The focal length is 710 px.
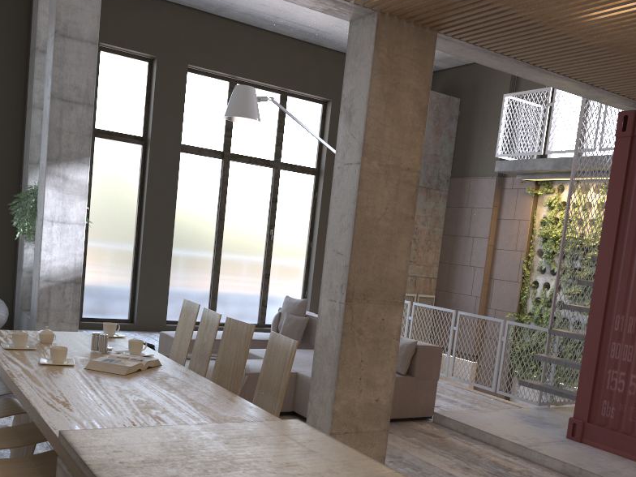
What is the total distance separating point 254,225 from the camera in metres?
12.6

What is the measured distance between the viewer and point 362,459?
8.43 feet

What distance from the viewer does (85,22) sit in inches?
351

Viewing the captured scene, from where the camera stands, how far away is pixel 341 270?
4.99m

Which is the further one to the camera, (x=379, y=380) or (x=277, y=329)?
(x=277, y=329)

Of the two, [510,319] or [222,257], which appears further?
[222,257]

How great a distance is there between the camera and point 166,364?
423 centimetres

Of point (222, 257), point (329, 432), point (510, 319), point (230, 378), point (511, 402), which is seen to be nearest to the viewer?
point (230, 378)

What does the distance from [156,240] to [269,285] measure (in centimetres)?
230

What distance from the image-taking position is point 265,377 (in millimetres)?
3837

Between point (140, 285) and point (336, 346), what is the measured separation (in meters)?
7.11

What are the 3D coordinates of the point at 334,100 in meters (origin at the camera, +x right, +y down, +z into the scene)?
(0.30, -2.43, 13.14)

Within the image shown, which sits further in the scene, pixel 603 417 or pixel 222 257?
pixel 222 257

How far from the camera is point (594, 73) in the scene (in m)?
5.75

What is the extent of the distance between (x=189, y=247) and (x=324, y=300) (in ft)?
23.8

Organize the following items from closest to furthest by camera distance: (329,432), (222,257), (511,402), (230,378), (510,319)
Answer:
(230,378) → (329,432) → (511,402) → (510,319) → (222,257)

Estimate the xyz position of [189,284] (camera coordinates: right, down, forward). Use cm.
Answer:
(-217, 78, 1205)

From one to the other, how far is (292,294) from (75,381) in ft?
31.5

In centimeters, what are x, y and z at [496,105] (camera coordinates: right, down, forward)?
(299, -221, 1224)

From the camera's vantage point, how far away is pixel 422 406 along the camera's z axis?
7151 millimetres

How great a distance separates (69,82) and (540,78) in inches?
219

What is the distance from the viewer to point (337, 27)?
1178 centimetres

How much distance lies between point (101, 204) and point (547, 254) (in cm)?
702
